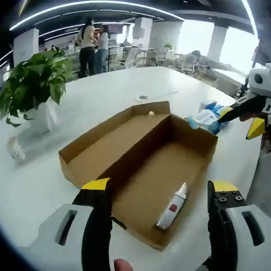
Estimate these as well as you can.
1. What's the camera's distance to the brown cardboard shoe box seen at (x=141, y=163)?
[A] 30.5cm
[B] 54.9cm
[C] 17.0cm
[A] 30.5cm
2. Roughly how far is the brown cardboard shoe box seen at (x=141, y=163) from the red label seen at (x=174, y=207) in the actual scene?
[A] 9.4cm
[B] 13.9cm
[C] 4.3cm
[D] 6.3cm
[B] 13.9cm
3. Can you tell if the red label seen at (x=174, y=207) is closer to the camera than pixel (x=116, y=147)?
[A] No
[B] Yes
[B] Yes
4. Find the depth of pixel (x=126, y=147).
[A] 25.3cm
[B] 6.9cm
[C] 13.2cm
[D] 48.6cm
[A] 25.3cm
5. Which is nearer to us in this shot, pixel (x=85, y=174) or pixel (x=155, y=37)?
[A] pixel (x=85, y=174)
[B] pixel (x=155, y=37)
[A] pixel (x=85, y=174)
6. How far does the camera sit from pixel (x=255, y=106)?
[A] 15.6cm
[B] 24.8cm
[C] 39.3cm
[A] 15.6cm
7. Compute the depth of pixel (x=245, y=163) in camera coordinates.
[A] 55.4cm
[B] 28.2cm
[B] 28.2cm
